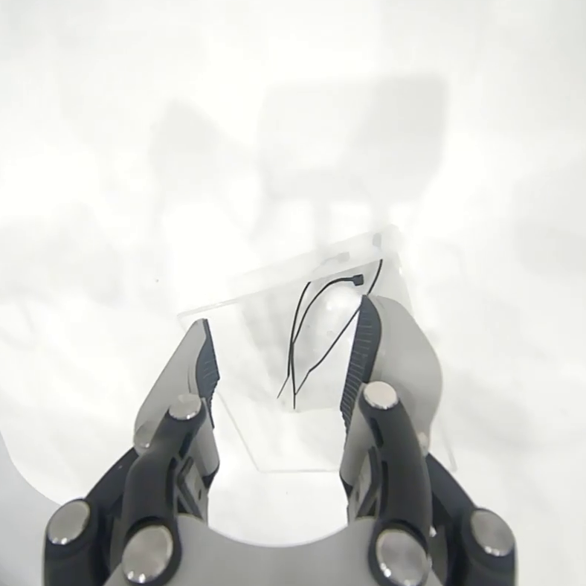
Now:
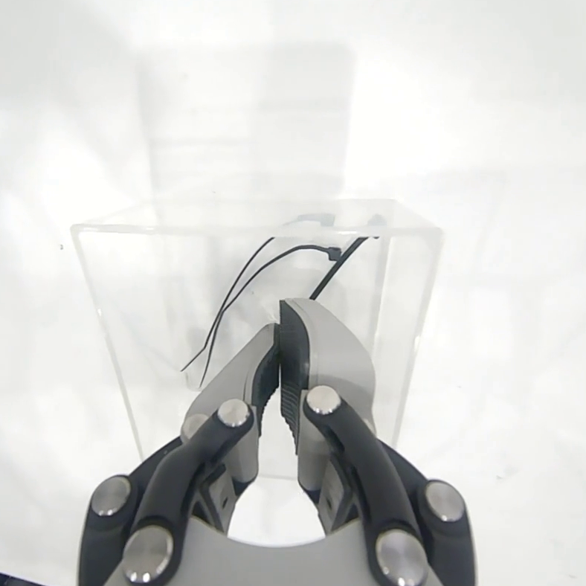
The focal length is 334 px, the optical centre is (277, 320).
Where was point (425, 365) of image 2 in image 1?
[511, 387]
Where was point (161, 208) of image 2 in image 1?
[259, 262]
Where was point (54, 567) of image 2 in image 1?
hidden
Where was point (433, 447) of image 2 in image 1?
[532, 473]
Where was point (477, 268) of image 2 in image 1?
[556, 292]
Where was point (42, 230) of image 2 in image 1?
[173, 286]
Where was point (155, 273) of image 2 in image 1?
[254, 313]
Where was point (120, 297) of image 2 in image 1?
[227, 333]
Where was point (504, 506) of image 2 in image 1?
out of view
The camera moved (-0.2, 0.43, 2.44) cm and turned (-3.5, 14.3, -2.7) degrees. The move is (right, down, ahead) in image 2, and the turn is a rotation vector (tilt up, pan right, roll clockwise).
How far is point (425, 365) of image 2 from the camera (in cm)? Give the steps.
Match in image 1: (511, 387)
Lens distortion: small
Without the rotation = (511, 387) rotated by (3.5, -14.3, 2.7) degrees = (399, 367)
Disparity in x = 399 - 425 = -26 px
Pixels from centre = 399 - 277 = 122 px
Depth = (focal length * move right - pixels from centre * move ahead) / disparity = (334 * (-0.2) - 122 * 2.44) / (-26) = (-66.8 - 297.68) / (-26) = -364.48 / (-26) = 14.0 cm
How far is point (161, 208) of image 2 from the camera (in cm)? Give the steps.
Match in image 1: (259, 262)
Lens distortion: small
Without the rotation = (259, 262) rotated by (3.5, -14.3, 2.7) degrees = (175, 235)
Disparity in y = 235 - 208 = 27 px
Pixels from centre = 235 - 320 = -85 px
Depth = (focal length * move down - pixels from centre * move ahead) / disparity = (334 * 0.43 - (-85) * 2.44) / 27 = (143.62 - (-207.4)) / 27 = 351.02 / 27 = 13.0 cm
